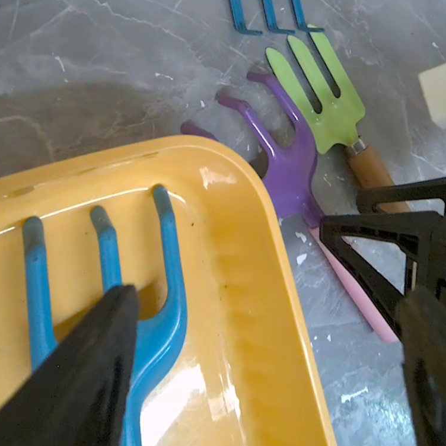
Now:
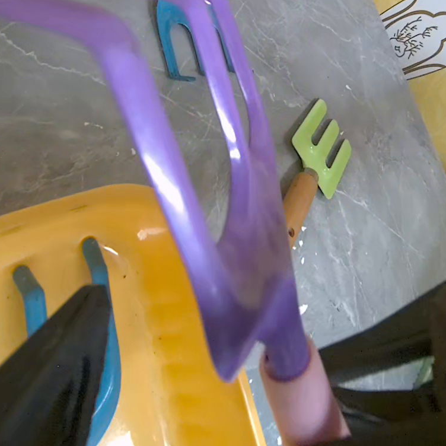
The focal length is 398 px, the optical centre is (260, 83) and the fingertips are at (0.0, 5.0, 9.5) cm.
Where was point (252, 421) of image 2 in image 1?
[313, 379]
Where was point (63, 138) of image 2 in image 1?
[135, 88]
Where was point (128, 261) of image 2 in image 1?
[195, 210]
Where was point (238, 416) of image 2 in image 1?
[298, 370]
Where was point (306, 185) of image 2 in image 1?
[382, 149]
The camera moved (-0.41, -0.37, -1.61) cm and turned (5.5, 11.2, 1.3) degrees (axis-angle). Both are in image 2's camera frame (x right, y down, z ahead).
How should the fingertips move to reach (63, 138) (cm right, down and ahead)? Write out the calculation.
In image 1: (135, 88)
Lens distortion: small
Without the rotation = (135, 88) rotated by (-5.5, -11.2, -1.3) degrees = (42, 133)
Disparity in x = 42 - 63 = -21 px
Pixels from centre = 42 - 260 = -218 px
Depth = (focal length * move right - pixels from centre * move ahead) / disparity = (398 * (-0.41) - (-218) * (-1.61)) / (-21) = (-163.18 - 350.98) / (-21) = -514.16 / (-21) = 24.5 cm
Right of the camera ~ -12.2 cm
Down from the camera ~ 3.2 cm
Offset = (right, down, depth) - fingertips = (-12.2, 3.2, 24.5) - (0.0, 5.0, 9.5) = (-12.2, -1.8, 15.0) cm
Between the fingers? no
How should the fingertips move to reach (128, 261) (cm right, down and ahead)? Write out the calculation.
In image 1: (195, 210)
Lens distortion: small
Without the rotation = (195, 210) rotated by (-5.5, -11.2, -1.3) degrees = (111, 264)
Disparity in x = 111 - 128 = -17 px
Pixels from centre = 111 - 260 = -149 px
Depth = (focal length * move right - pixels from centre * move ahead) / disparity = (398 * (-0.41) - (-149) * (-1.61)) / (-17) = (-163.18 - 239.89) / (-17) = -403.07 / (-17) = 23.7 cm
Right of the camera ~ -7.9 cm
Down from the camera ~ 10.0 cm
Offset = (right, down, depth) - fingertips = (-7.9, 10.0, 23.7) - (0.0, 5.0, 9.5) = (-7.9, 5.0, 14.2) cm
Between the fingers? no
